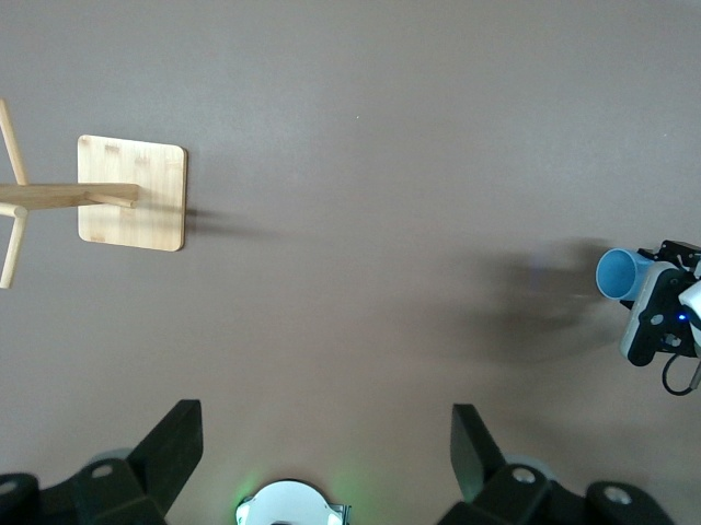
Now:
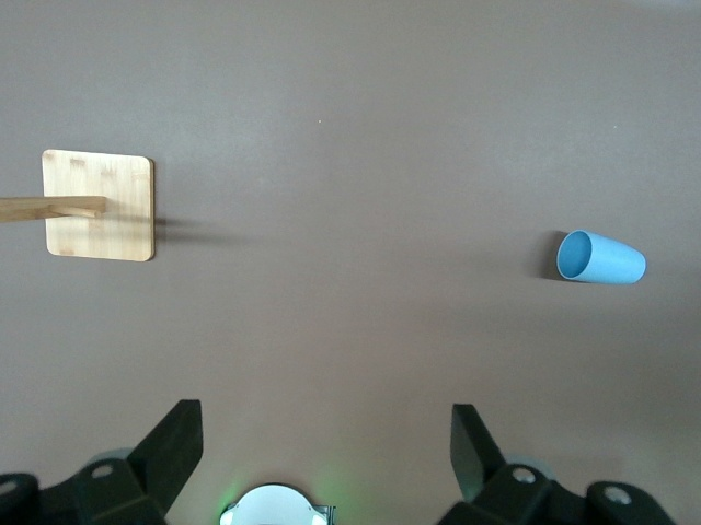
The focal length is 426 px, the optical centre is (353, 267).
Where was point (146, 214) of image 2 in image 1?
[177, 204]
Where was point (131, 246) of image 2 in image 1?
[162, 236]
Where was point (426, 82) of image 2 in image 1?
[469, 81]
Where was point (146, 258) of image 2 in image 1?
[175, 248]
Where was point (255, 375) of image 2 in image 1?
[278, 371]
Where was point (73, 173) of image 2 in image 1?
[108, 160]
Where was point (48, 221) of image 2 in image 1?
[81, 208]
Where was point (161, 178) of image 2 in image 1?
[194, 169]
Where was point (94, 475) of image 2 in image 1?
on the gripper
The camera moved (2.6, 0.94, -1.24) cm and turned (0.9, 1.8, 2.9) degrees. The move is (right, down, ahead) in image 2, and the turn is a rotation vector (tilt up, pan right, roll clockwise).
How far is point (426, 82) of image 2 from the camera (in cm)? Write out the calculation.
Same point in image 1: (469, 81)
Lens distortion: small
Corrected for the turn = (469, 81) rotated by (-0.9, -1.8, -2.9) degrees = (445, 85)
Parallax in x = 445 - 426 = 19 px
Pixels from centre = 445 - 353 = 92 px
Depth = (focal length * move right - pixels from centre * move ahead) / parallax = (426 * 2.6 - 92 * (-1.24)) / 19 = (1107.6 - (-114.08)) / 19 = 1221.68 / 19 = 64.3 cm
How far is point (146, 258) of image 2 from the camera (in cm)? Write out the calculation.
Same point in image 1: (175, 248)
Lens distortion: small
Corrected for the turn = (175, 248) rotated by (-0.9, -1.8, -2.9) degrees = (159, 264)
Parallax in x = 159 - 146 = 13 px
Pixels from centre = 159 - 353 = -194 px
Depth = (focal length * move right - pixels from centre * move ahead) / parallax = (426 * 2.6 - (-194) * (-1.24)) / 13 = (1107.6 - 240.56) / 13 = 867.04 / 13 = 66.7 cm
